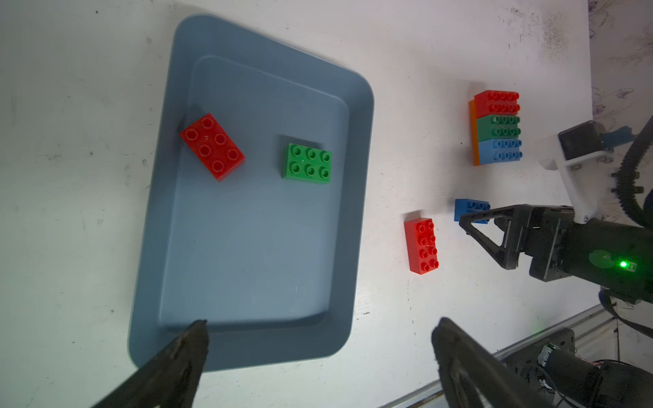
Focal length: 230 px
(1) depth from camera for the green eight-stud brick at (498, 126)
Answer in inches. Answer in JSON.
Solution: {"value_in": 12.8}
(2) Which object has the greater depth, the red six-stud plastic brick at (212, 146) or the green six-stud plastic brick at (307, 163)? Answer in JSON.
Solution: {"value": "green six-stud plastic brick"}
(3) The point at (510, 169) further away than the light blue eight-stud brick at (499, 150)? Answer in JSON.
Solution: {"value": true}
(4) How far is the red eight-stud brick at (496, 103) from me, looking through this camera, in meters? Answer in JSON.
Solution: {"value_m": 0.323}
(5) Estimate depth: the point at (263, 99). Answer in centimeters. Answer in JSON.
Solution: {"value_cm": 24.1}
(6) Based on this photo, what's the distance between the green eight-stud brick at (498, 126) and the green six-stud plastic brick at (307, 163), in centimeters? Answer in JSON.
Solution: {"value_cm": 28.7}
